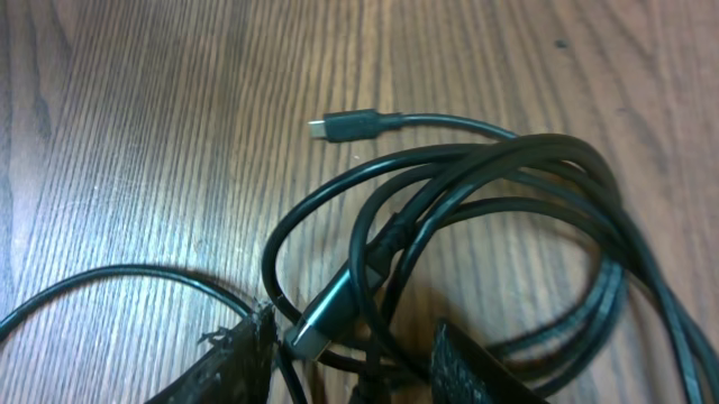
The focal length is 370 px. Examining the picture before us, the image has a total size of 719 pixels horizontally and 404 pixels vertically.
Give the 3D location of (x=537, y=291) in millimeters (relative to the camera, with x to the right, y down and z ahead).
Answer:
(73, 37, 145)

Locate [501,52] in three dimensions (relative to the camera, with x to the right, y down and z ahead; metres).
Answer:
(0.068, -0.069, 0.170)

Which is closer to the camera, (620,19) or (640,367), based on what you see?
(640,367)

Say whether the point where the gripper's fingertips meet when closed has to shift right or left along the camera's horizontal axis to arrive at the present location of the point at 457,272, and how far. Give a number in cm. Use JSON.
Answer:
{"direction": "right", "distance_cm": 4.2}

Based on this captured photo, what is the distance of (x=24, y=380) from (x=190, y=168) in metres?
0.110

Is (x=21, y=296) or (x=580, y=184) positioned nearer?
(x=580, y=184)

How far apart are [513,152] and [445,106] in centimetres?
7.1

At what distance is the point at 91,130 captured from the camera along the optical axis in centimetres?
17.4

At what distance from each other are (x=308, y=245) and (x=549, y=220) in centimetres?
10.2

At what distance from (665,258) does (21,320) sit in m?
0.270

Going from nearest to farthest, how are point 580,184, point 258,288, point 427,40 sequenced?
point 580,184 < point 258,288 < point 427,40

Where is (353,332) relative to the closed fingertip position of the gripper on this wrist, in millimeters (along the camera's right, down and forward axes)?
(-1, 17, 48)

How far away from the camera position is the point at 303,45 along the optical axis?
17.7cm

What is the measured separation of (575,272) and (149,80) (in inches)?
8.36

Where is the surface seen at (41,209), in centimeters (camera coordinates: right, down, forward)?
(-14.6, 0.4, 16.7)

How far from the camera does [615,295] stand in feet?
0.458

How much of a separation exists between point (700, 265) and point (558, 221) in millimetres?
56

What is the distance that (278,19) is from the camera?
182mm

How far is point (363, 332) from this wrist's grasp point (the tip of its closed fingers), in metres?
0.052

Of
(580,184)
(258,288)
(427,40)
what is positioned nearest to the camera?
(580,184)

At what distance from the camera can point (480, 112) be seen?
0.537 feet

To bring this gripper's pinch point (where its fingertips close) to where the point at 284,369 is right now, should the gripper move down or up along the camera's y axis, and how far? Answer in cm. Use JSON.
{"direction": "down", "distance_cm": 3.2}

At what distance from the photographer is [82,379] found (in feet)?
0.489

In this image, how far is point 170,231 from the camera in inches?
6.33

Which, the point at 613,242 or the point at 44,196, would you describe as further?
the point at 44,196

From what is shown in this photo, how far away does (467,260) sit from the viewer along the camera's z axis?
0.492 ft

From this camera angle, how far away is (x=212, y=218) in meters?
0.161
